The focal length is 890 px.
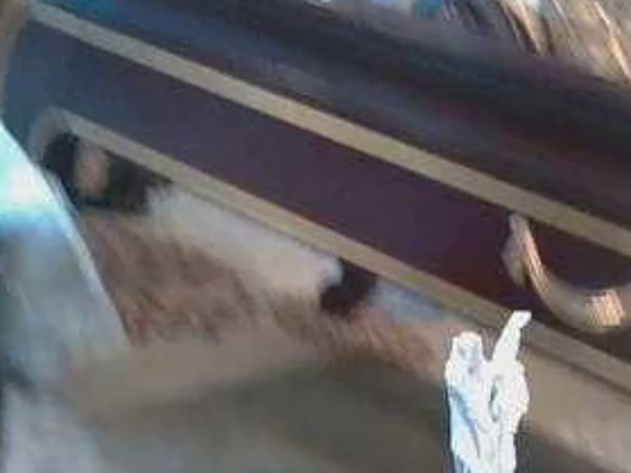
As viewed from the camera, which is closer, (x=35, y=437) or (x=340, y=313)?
(x=35, y=437)

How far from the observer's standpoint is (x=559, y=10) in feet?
6.58

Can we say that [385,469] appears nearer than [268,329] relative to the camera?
Yes

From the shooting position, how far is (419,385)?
4.583 ft

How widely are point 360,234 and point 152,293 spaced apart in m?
0.78

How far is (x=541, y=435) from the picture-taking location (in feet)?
4.33

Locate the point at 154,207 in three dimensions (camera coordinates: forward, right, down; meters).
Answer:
(1.982, -0.341, -0.060)

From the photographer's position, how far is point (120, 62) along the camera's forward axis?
2.948 ft

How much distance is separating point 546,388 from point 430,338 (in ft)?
0.78

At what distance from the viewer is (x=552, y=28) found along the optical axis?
199.3 centimetres

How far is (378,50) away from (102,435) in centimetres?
53.7

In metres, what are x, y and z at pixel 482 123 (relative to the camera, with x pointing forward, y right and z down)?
(0.682, 0.129, -0.087)

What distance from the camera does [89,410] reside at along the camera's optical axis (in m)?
1.03

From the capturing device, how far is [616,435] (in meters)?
1.41

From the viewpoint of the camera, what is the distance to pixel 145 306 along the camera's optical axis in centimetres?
140.9

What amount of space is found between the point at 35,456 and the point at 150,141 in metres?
0.34

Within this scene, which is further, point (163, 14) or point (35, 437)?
point (35, 437)
